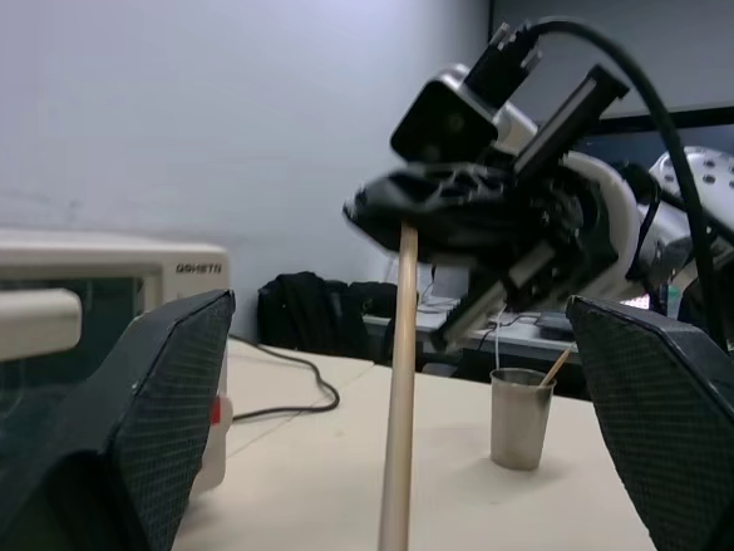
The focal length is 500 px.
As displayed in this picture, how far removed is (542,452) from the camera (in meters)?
0.500

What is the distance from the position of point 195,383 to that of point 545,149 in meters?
0.161

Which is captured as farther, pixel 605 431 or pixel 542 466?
pixel 542 466

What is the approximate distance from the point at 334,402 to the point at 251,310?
620mm

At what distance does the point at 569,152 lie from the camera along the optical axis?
19.0 centimetres

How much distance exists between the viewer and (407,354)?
12.6 cm

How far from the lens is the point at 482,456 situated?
47.7 cm

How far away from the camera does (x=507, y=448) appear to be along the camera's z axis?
1.511 feet

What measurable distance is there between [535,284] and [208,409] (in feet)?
0.516

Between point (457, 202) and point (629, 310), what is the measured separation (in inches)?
4.08

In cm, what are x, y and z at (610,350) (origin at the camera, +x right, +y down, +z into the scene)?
(4.3, 1.3, 8.7)

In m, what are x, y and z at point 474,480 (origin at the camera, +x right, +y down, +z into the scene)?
(0.093, 0.178, 0.426)

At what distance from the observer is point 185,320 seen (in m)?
0.078

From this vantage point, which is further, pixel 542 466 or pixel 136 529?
pixel 542 466

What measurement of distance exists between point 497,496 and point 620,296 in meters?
0.242

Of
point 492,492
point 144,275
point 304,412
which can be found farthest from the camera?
point 304,412

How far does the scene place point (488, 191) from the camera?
192 mm

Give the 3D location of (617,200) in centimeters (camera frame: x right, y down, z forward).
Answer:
(10.7, -3.2, 21.1)

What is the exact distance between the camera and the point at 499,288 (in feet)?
0.685

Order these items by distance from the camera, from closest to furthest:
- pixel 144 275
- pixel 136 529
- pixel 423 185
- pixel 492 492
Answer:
pixel 136 529 → pixel 423 185 → pixel 144 275 → pixel 492 492

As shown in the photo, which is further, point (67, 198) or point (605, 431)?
point (67, 198)

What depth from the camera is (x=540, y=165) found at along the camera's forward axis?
7.55 inches

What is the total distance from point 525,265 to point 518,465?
317 mm
